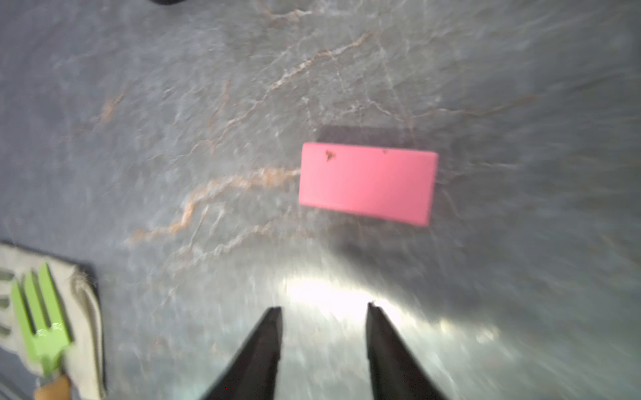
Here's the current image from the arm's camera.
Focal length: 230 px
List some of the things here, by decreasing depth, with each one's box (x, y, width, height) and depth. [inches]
- beige cloth: [0, 244, 105, 156]; 8.8 in
- pink rectangular block: [299, 143, 139, 82]; 3.8 in

